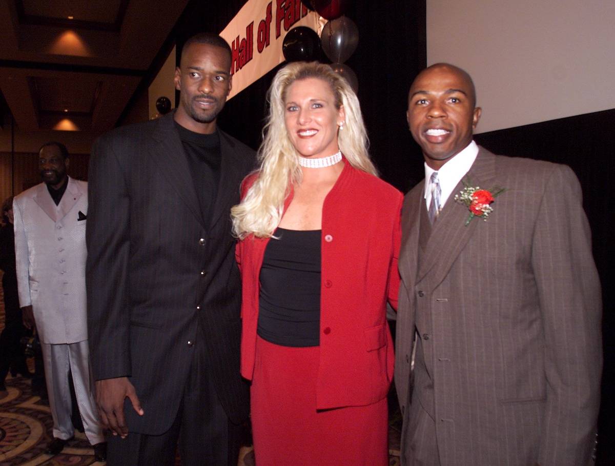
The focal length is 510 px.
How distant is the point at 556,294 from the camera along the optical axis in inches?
51.7

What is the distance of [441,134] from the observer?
5.12 ft

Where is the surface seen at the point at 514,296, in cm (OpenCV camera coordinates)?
(56, 17, 138)

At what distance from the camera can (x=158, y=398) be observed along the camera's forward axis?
1787 millimetres

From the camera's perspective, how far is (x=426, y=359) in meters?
1.52

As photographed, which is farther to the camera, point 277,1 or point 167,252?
point 277,1

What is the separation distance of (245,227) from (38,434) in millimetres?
2896

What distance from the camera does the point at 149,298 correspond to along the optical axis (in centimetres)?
180

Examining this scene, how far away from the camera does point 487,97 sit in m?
2.87

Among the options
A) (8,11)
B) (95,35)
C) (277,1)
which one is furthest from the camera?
(95,35)

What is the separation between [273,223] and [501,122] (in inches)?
63.7

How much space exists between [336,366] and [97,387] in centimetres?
83

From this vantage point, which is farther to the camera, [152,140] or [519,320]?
[152,140]

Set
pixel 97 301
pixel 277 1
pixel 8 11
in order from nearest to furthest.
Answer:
pixel 97 301
pixel 277 1
pixel 8 11

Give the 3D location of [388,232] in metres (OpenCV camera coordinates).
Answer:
(0.28, 0.00, 1.79)

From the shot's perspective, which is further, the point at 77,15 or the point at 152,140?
the point at 77,15

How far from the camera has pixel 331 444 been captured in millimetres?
1729

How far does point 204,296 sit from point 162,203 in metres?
0.36

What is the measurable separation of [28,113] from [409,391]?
16535 mm

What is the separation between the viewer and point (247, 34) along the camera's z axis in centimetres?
639

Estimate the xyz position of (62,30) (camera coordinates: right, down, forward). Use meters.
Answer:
(-4.81, -3.97, 9.98)

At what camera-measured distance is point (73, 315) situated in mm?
3361

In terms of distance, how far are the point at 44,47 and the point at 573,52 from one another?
10.3 meters
